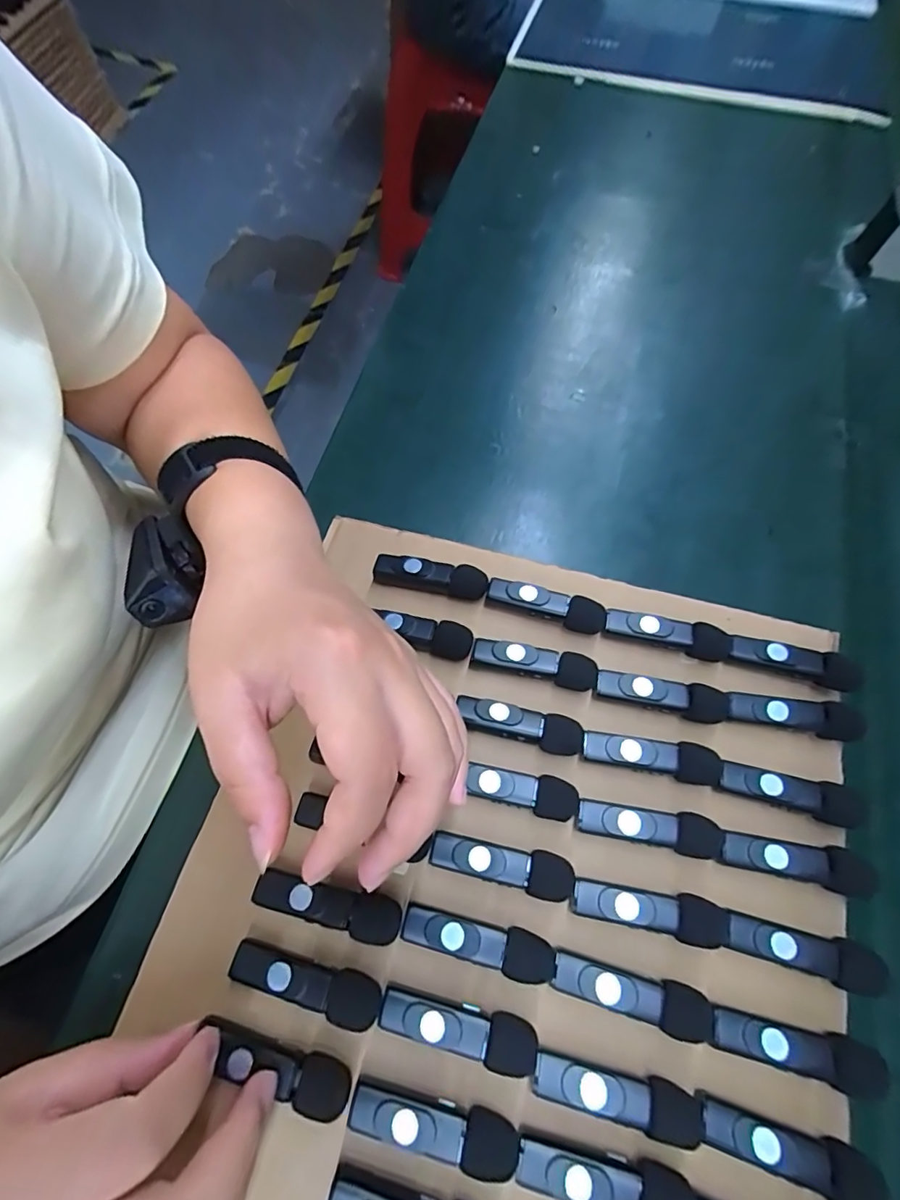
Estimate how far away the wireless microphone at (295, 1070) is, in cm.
20.8
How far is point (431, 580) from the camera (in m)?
0.288
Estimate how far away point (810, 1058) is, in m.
0.204
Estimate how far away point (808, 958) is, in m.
0.217
